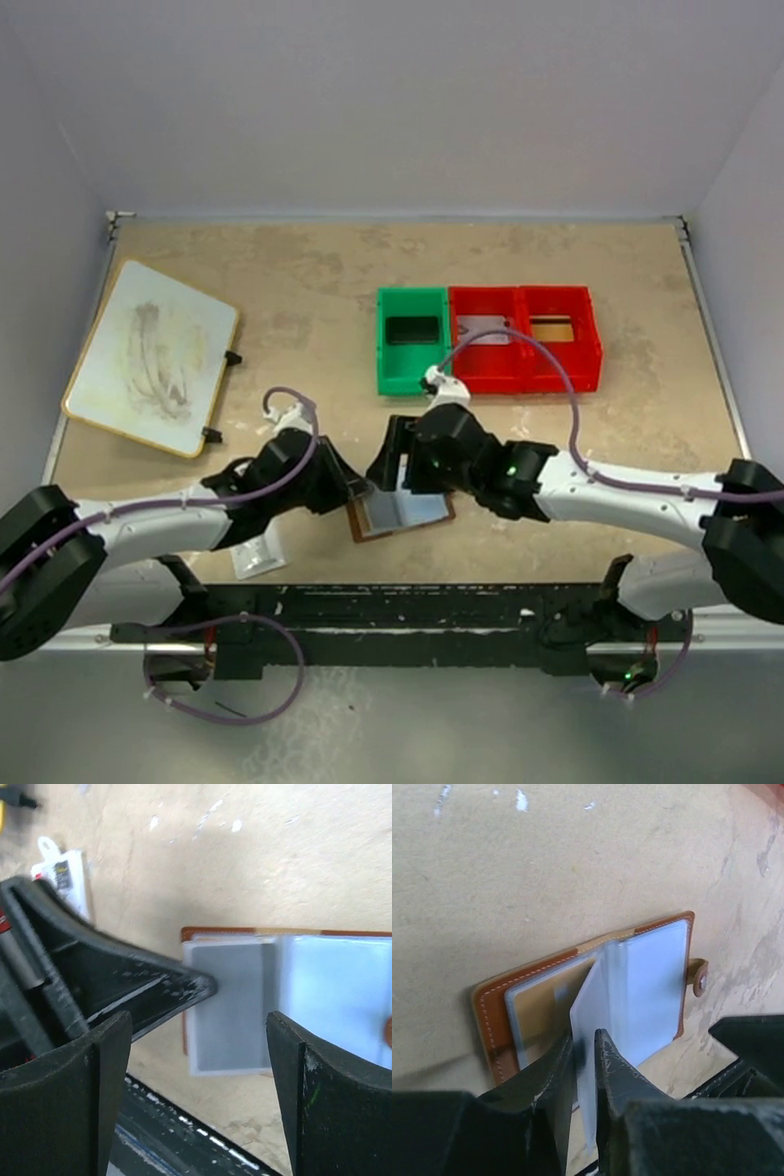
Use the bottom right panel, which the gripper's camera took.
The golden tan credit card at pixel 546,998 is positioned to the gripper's left.
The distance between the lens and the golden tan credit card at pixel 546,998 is 15 centimeters.
